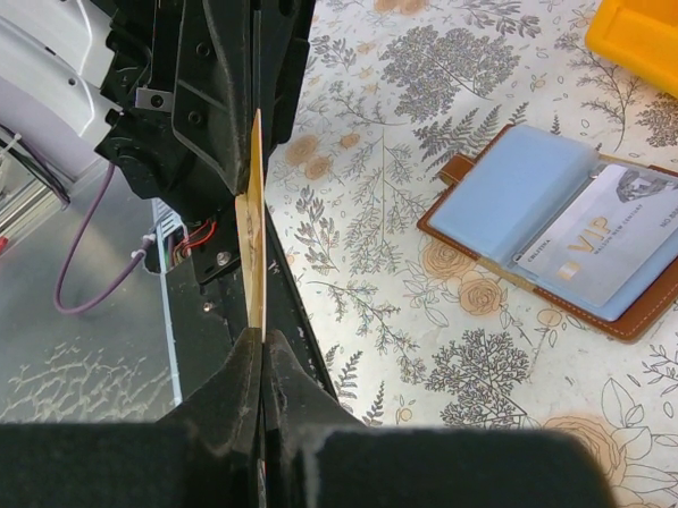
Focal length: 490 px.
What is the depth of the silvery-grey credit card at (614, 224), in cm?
28.2
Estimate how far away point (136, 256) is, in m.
0.56
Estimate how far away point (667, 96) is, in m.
0.31
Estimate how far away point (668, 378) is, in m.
0.24
